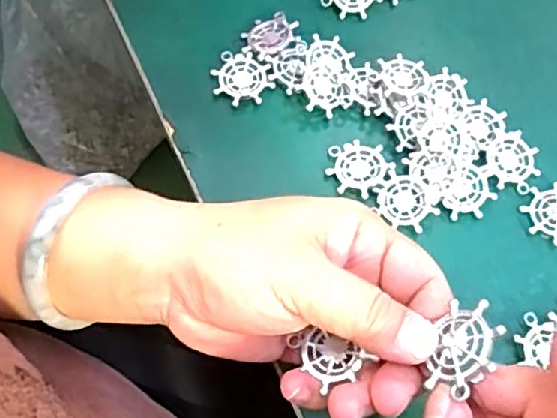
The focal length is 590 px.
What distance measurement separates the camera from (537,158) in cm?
31.3

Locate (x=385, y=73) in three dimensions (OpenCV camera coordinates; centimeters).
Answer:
(5.7, -7.2, 31.7)

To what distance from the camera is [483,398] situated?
0.192 meters

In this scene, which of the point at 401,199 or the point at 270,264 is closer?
the point at 270,264

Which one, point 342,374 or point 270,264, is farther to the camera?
point 342,374

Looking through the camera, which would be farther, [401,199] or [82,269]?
[401,199]

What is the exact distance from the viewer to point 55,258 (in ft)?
0.764

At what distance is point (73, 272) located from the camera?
233 mm

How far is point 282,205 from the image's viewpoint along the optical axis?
22.3cm

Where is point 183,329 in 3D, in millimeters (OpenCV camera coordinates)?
(-37, 46, 228)

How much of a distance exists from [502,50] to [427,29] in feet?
0.149

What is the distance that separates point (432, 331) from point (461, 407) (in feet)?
0.091

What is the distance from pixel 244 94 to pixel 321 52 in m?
0.048

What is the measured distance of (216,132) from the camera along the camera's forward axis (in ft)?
1.044

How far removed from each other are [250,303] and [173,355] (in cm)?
21.6

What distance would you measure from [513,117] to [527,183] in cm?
3.9

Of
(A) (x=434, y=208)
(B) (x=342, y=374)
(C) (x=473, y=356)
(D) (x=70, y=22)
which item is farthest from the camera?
(D) (x=70, y=22)

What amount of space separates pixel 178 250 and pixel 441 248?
0.144 metres

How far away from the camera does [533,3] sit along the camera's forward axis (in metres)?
0.361

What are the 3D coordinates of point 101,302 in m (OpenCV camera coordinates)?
(-0.071, 0.037, 0.237)

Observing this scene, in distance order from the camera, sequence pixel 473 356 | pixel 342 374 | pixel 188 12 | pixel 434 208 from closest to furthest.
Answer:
pixel 473 356 → pixel 342 374 → pixel 434 208 → pixel 188 12

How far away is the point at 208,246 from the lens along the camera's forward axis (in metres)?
0.207

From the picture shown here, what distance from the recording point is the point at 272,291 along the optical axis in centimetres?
19.8
